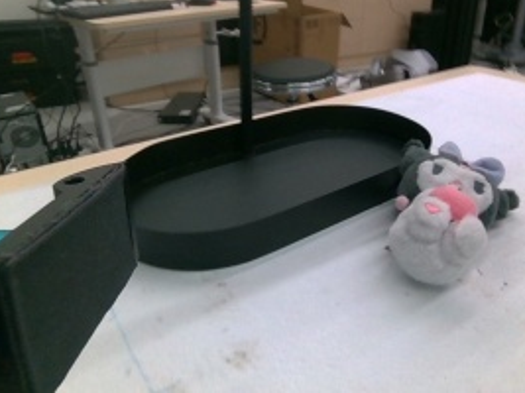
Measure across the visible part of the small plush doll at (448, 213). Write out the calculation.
Actual size: about 6.5 cm
Opposite edges: (397, 206), (494, 221)
Size in pixels = sqrt((494 - 397)^2 + (221 - 206)^2) = 98 px
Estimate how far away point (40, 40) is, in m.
2.35
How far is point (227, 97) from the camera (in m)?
2.70
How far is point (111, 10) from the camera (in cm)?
139.8
